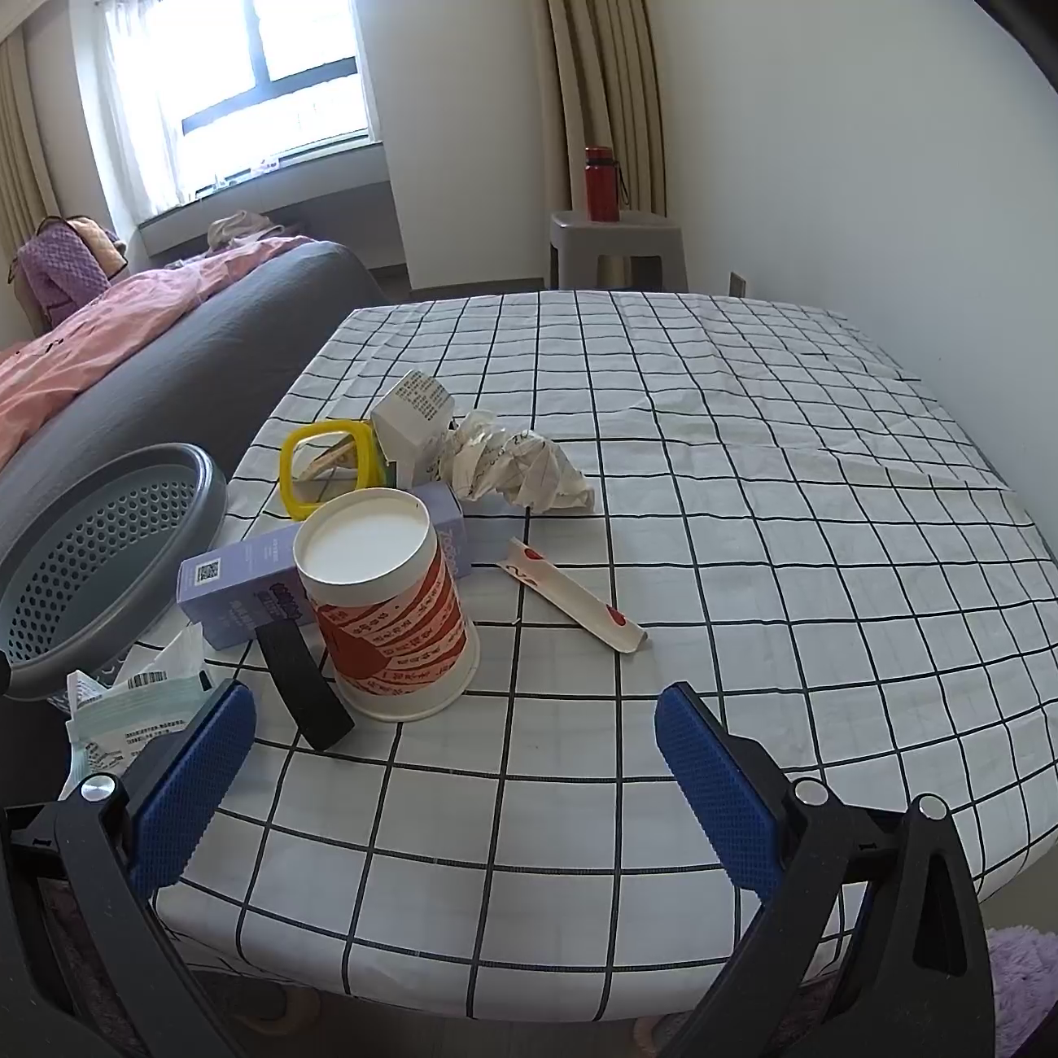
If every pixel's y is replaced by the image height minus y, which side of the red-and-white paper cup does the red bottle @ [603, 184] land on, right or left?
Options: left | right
right
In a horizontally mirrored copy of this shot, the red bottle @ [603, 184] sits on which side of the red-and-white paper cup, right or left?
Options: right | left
left
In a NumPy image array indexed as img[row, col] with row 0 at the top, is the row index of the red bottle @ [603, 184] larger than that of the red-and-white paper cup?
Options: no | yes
no
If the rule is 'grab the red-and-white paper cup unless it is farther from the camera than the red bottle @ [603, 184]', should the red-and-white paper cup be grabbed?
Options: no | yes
yes
